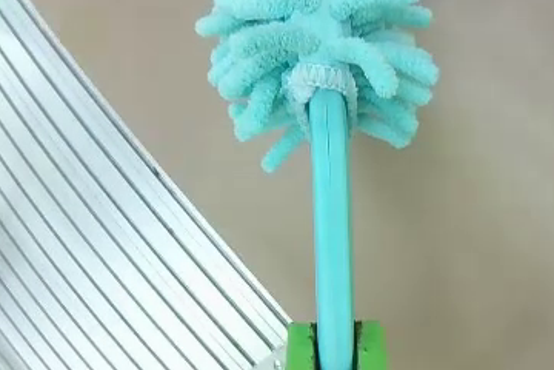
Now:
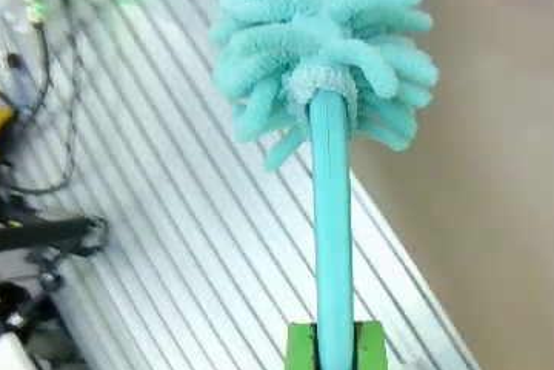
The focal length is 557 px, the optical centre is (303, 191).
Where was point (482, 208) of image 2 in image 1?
[305, 204]
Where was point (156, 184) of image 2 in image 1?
[15, 202]
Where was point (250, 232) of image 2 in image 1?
[107, 240]
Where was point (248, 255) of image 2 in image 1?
[109, 264]
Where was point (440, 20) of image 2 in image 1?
hidden
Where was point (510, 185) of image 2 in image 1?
hidden
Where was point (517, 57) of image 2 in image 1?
hidden
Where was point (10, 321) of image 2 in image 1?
out of view
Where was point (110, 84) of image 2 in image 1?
out of view
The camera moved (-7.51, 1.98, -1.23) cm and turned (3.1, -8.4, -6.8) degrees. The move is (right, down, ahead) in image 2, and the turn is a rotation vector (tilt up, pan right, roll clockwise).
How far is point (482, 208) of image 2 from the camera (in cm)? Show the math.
Same point in image 1: (305, 204)
Lens distortion: too large to triangulate
Depth by eye ≈ 39.1 cm
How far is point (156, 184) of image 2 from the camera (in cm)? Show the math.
Same point in image 1: (15, 202)
Lens distortion: too large to triangulate
Depth by eye ≈ 66.0 cm
